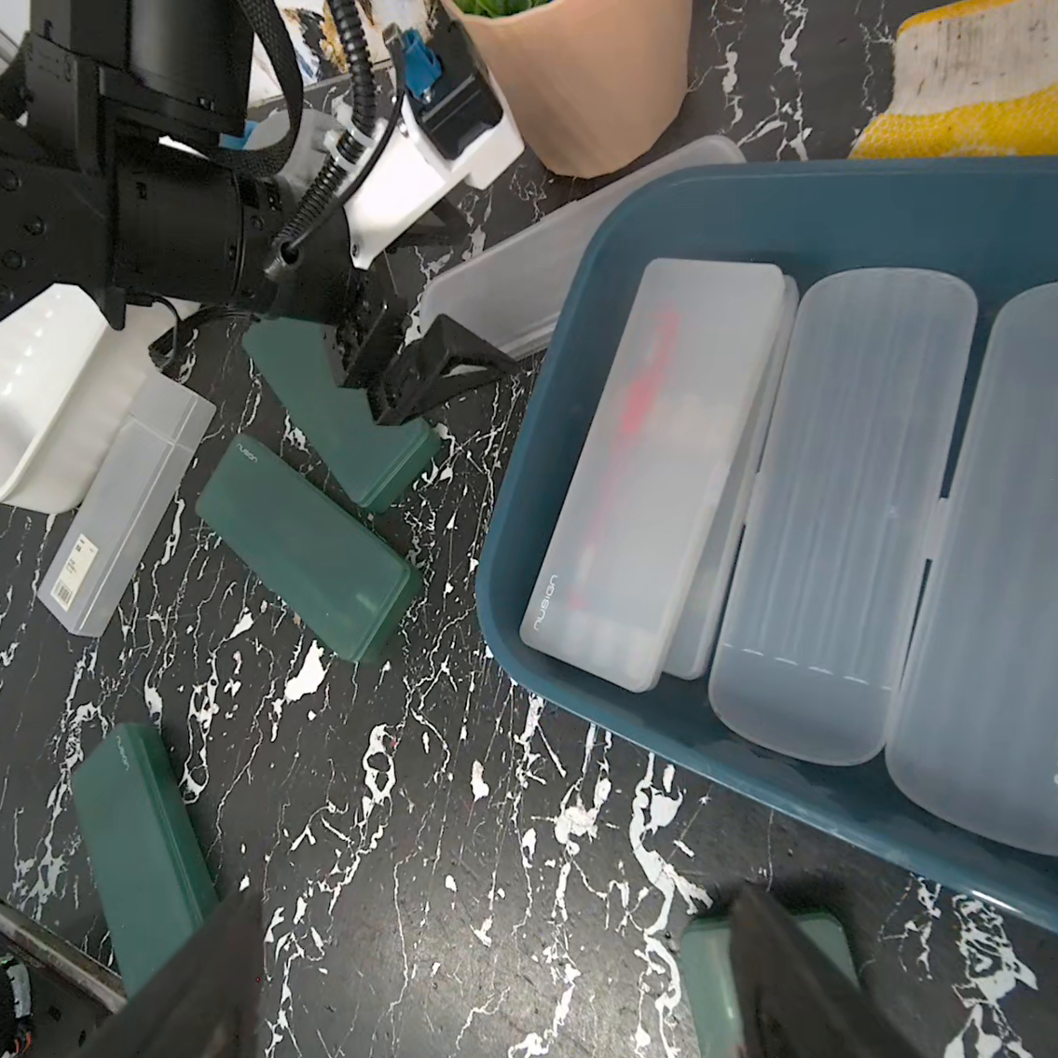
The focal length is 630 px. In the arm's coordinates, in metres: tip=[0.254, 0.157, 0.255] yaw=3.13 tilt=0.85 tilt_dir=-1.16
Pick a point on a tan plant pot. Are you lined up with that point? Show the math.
Tan plant pot: at (583, 60)
Where the gripper would land, going straight down: (713, 819)
Gap right in the image ≈ -0.023 m
Gap up in the image ≈ 0.362 m
Image right, in the arm's axes = (cos(yaw), sin(yaw)) = (cos(3.13), sin(3.13)) = (-1.000, 0.012)
Image up, in the arm's axes = (-sin(yaw), cos(yaw)) = (-0.012, -1.000)
Move = gap right × image right + gap up × image up = -0.023 × (-1.000, 0.012) + 0.362 × (-0.012, -1.000) = (0.019, -0.362) m
New position = tip + move = (0.254, 0.157) + (0.019, -0.362) = (0.273, -0.205) m
Length of the move = √(0.019² + (-0.362)²) = 0.362 m
Lined up (within 0.02 m)? 0.362 ≥ 0.02, so no
